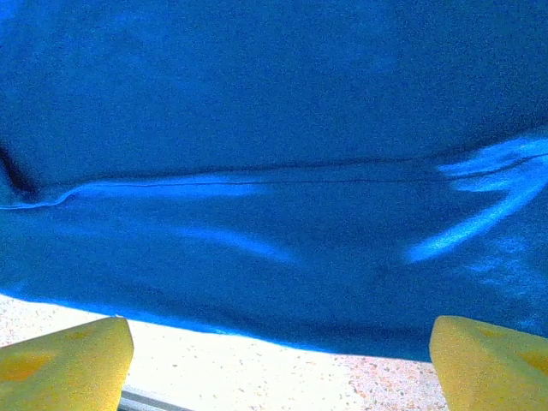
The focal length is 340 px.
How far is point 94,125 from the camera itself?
270 mm

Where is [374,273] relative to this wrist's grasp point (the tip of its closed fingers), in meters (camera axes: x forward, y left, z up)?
(0.118, -0.061, -0.006)

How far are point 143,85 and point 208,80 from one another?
0.055 metres

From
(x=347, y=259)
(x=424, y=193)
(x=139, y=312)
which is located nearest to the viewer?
(x=424, y=193)

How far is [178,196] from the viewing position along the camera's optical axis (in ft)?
0.823

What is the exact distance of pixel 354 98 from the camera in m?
0.203

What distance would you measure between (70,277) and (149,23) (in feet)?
0.740

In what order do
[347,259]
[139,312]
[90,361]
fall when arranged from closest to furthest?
[90,361] < [347,259] < [139,312]

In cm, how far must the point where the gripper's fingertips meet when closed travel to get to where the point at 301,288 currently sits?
13.8

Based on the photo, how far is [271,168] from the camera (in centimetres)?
22.5

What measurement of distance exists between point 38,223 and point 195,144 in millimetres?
181

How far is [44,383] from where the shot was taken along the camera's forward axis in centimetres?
6.1

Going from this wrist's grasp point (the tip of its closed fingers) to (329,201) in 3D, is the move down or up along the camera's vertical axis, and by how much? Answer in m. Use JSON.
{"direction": "up", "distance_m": 0.039}

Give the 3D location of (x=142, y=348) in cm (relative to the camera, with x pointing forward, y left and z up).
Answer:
(28.9, 11.5, -12.1)

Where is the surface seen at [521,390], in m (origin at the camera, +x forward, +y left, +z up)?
(0.061, -0.045, -0.033)

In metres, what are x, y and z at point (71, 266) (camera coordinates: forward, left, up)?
(0.298, 0.183, -0.052)

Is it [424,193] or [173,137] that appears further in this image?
[173,137]

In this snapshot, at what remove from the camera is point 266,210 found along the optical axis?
22.9 centimetres

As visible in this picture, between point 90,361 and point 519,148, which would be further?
point 519,148

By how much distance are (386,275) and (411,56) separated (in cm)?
13.0

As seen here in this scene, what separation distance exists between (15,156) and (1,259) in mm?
105

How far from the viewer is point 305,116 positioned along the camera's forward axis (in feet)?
0.701

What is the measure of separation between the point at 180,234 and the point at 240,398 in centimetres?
13.8

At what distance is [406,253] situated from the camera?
20.2 centimetres

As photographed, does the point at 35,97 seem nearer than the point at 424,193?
No

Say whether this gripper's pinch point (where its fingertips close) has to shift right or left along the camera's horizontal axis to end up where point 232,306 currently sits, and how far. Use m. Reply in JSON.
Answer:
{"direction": "left", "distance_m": 0.033}

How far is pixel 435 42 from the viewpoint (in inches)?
7.30
